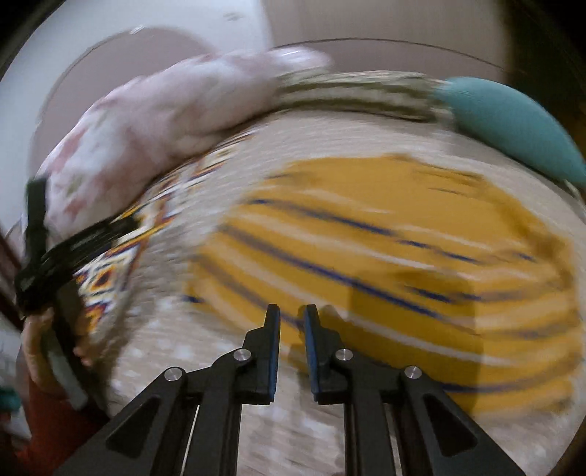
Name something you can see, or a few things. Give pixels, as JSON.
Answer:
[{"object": "yellow striped shirt", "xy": [385, 256]}, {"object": "teal pillow", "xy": [509, 117]}]

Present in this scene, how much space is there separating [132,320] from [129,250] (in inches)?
6.06

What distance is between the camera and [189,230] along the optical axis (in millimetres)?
287

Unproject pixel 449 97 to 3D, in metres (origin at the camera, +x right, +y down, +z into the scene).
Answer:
(0.308, -0.296, 0.268)

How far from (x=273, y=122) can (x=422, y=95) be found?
0.369 meters

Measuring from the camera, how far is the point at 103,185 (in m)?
0.320

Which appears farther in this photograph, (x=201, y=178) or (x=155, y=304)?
(x=201, y=178)

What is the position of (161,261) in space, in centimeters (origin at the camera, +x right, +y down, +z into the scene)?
(-16.9, 1.4, 26.0)

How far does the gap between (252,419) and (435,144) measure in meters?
0.489

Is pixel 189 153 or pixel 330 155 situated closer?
pixel 330 155

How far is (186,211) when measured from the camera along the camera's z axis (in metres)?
0.317

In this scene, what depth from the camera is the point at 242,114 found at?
502 mm

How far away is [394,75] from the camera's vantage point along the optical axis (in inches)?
13.53

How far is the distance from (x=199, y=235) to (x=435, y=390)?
28.7 centimetres

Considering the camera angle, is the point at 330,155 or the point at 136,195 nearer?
the point at 330,155

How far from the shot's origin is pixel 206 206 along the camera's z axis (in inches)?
12.30

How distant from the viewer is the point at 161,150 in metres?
0.401

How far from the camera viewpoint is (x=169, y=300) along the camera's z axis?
219 millimetres
